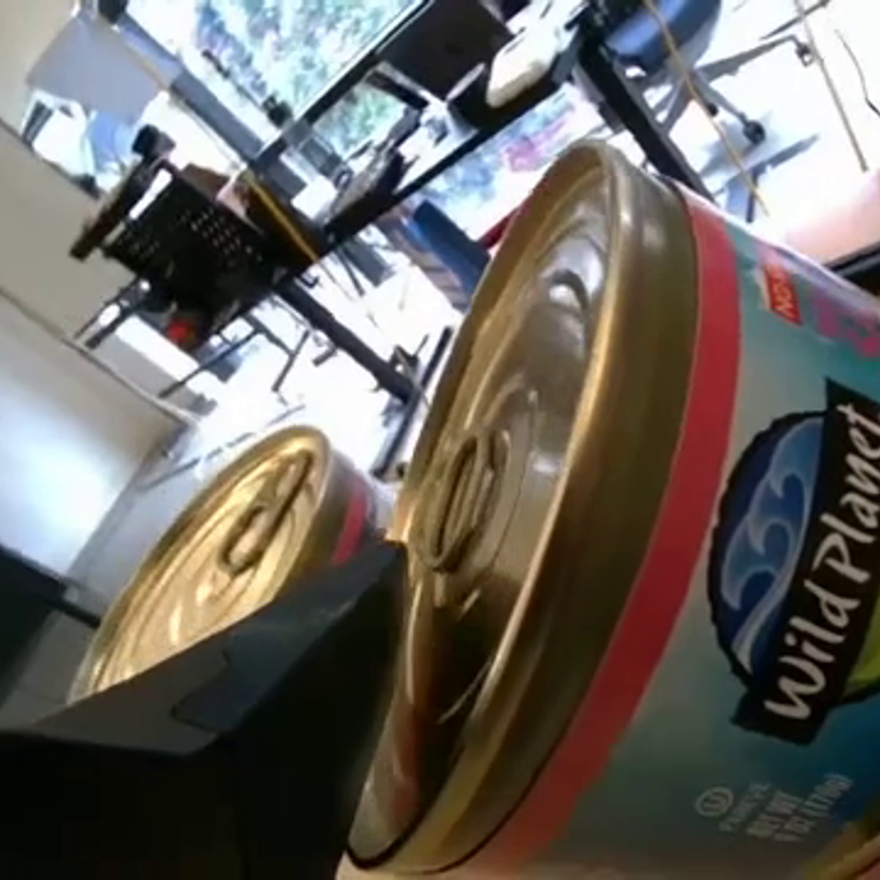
- Find the gripper displacement, left-right and up-down in the camera view, that aligns it with the teal-and-red gold-lidded can at <727, 517>. Answer in a sentence.
- To center the teal-and-red gold-lidded can at <727, 517> on the tool axis, the gripper moves 0.7 centimeters to the right and 2.6 centimeters up.
